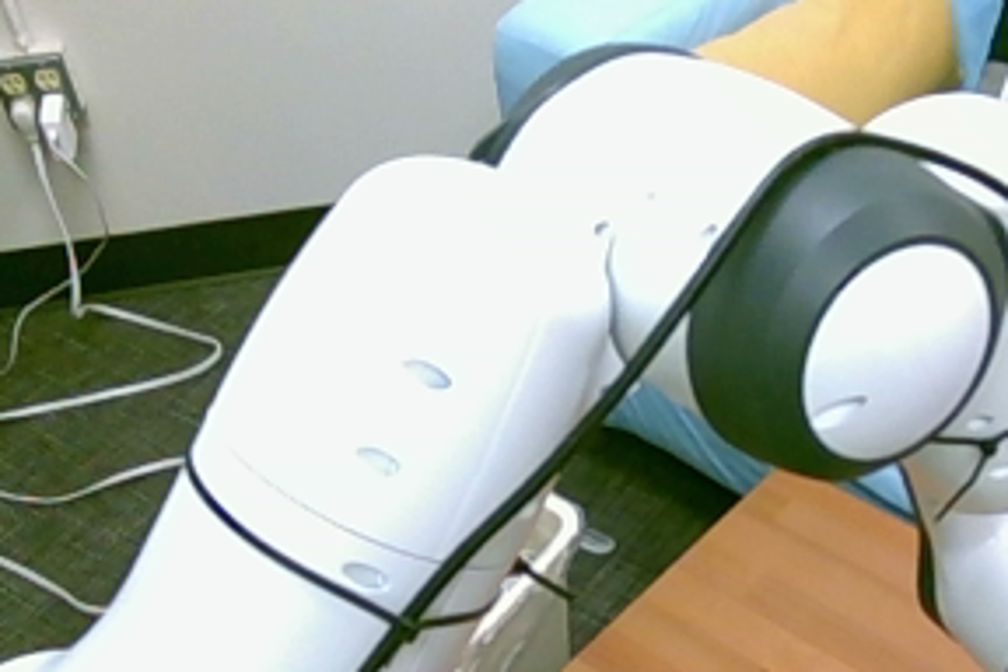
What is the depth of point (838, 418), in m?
0.398
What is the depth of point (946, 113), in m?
0.500
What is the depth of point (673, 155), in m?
0.430
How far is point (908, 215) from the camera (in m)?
0.389
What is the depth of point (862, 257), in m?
0.382
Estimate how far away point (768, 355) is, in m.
0.389
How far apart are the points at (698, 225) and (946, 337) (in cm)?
8.2
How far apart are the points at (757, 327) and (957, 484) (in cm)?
22.2
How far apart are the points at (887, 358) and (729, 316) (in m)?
0.047
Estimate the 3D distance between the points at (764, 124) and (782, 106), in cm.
1.4
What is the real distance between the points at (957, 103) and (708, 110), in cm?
11.9
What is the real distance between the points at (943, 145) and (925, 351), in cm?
13.0
